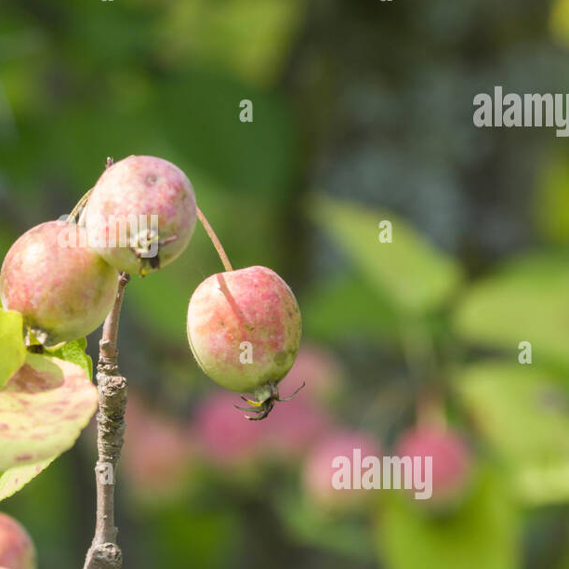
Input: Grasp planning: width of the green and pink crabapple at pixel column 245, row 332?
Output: roughly 26 mm
